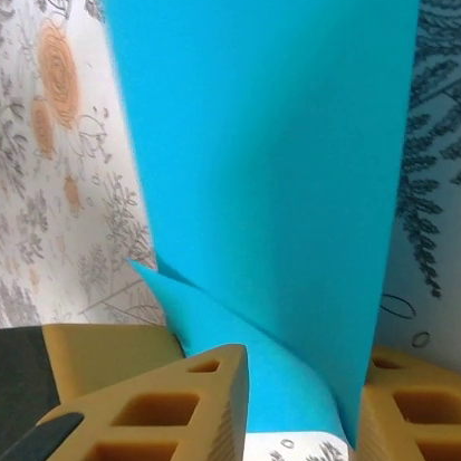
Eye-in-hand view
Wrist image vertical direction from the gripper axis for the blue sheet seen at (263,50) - Up.
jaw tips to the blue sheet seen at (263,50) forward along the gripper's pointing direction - 1.8 centimeters.
